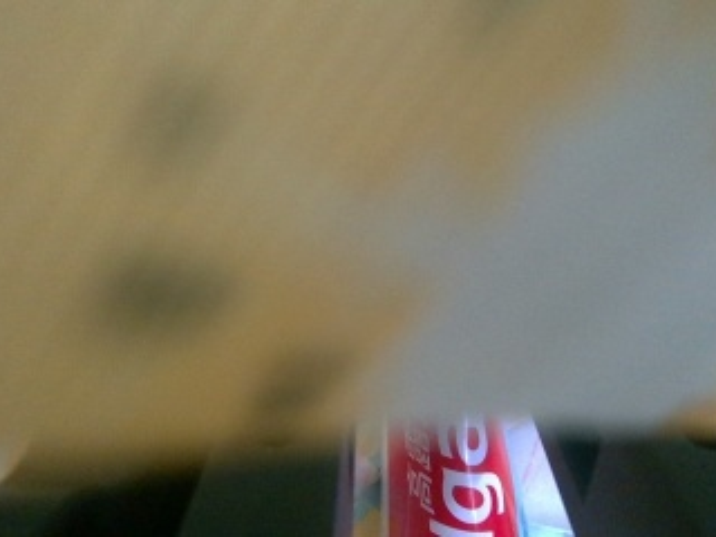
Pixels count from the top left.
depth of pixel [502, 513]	3.9 inches
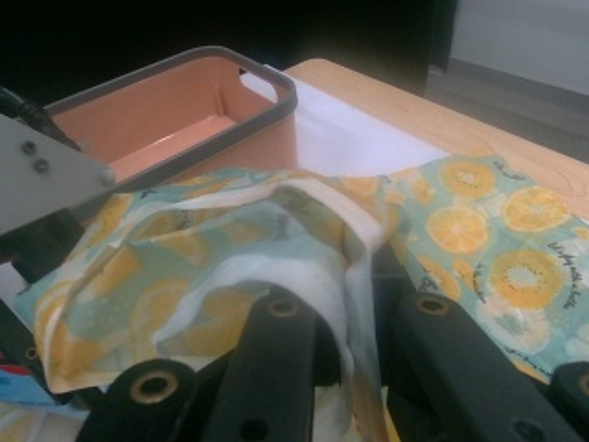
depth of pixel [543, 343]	9.6 inches
